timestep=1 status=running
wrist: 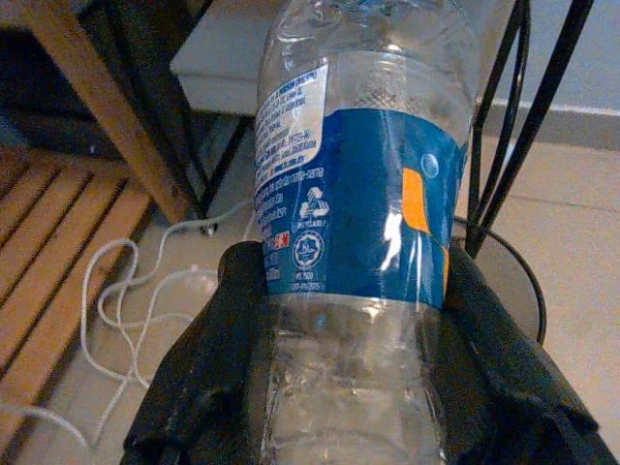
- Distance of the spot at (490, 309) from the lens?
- About 6.6 centimeters
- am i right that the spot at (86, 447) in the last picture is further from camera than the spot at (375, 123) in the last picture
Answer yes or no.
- Yes
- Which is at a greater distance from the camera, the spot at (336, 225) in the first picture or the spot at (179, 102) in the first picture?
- The spot at (179, 102) in the first picture
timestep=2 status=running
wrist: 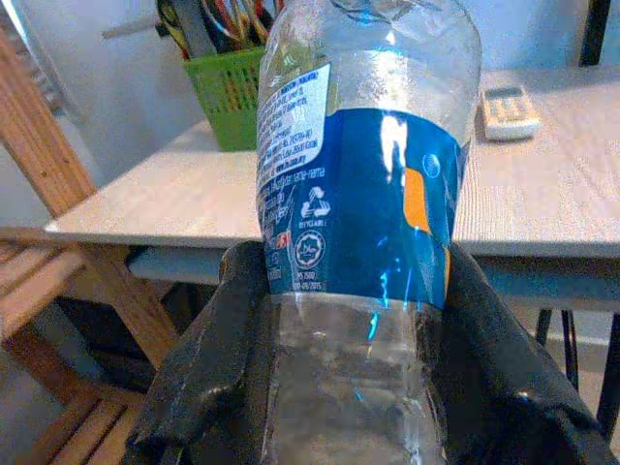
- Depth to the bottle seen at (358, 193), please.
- About 6.7 centimeters
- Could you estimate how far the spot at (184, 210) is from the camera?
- About 38.5 centimeters
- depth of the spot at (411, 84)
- About 7.6 centimeters
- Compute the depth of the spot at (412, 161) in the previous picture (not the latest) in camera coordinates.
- About 7.0 centimeters
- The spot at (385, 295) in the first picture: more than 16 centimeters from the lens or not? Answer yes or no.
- No
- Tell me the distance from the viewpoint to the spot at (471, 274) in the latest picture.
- About 7.4 centimeters
